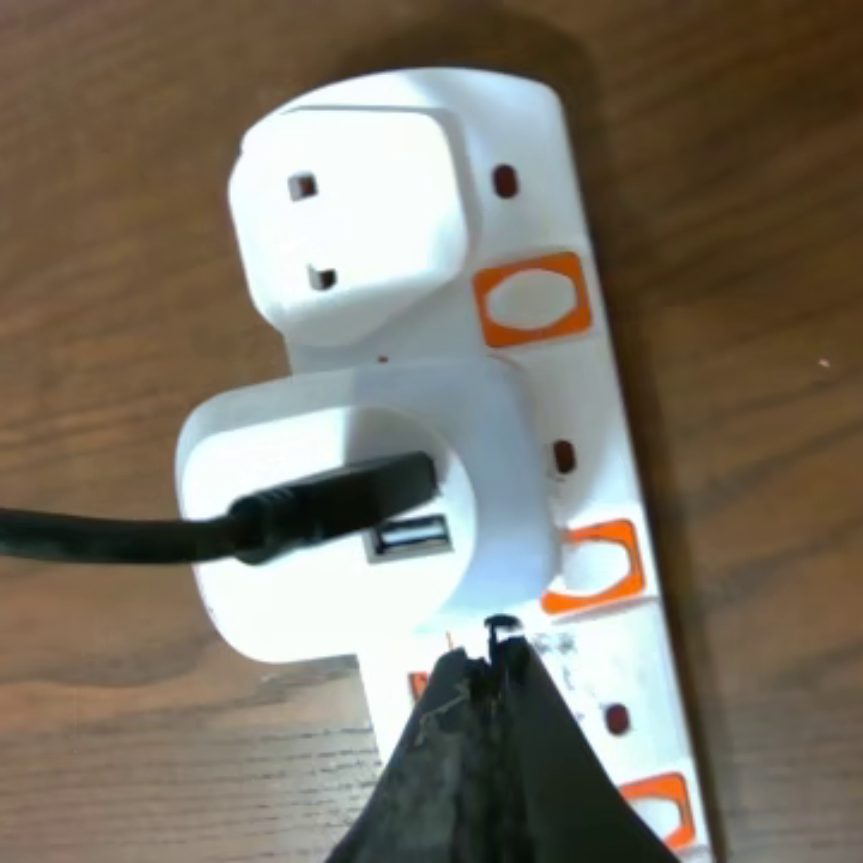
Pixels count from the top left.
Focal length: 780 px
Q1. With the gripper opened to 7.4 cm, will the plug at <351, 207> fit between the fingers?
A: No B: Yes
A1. B

